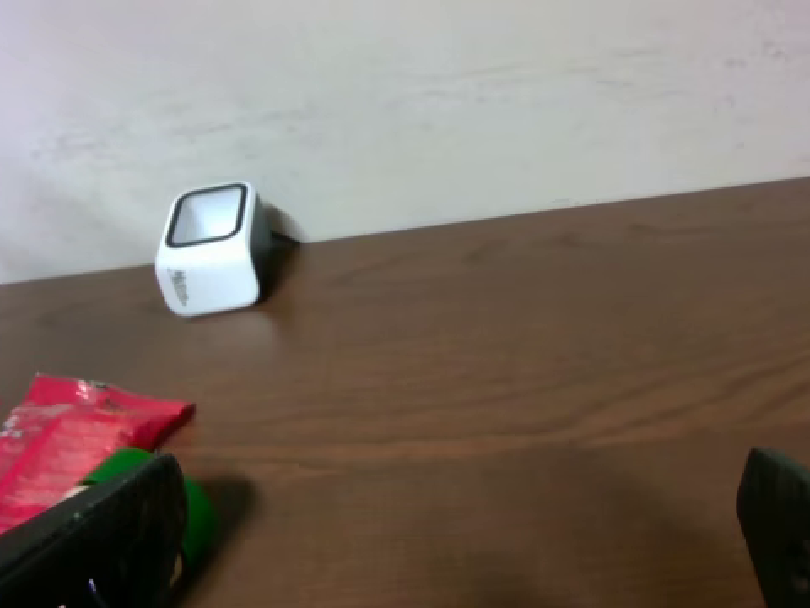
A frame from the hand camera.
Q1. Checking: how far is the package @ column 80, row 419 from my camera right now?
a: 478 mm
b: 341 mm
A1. b

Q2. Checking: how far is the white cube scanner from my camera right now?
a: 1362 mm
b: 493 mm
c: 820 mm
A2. b

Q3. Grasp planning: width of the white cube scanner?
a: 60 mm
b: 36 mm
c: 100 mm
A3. c

